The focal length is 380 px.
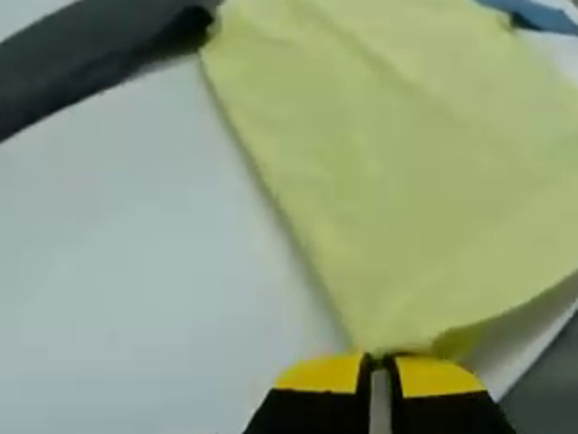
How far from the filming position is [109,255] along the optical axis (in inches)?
5.65

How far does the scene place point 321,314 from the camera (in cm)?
14.5

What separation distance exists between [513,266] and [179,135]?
6.93 inches

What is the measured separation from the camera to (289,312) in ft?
0.47

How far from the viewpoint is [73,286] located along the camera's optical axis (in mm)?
134

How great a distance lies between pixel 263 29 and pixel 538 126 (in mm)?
215

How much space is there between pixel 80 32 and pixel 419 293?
265 mm

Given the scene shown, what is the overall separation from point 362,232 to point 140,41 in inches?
7.34

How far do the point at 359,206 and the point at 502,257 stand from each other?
74 mm

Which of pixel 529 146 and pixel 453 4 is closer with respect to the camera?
pixel 529 146

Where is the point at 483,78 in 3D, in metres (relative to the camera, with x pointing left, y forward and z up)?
(-0.150, 0.254, 0.110)

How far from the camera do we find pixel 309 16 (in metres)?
0.26

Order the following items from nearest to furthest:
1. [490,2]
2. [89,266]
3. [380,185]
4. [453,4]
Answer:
1. [89,266]
2. [380,185]
3. [453,4]
4. [490,2]

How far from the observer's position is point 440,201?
174mm

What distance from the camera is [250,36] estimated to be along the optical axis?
229mm

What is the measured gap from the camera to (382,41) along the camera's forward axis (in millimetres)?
253

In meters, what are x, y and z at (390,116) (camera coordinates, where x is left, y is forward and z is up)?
(-0.057, 0.205, 0.058)

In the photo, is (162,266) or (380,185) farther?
(380,185)

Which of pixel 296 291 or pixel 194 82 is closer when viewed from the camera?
pixel 296 291

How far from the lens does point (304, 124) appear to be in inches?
7.58

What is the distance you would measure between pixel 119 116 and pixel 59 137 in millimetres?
36

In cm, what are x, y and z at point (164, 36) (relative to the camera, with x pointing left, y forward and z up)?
(8.9, 22.1, 11.6)

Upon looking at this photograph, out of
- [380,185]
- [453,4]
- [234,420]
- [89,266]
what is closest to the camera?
[234,420]
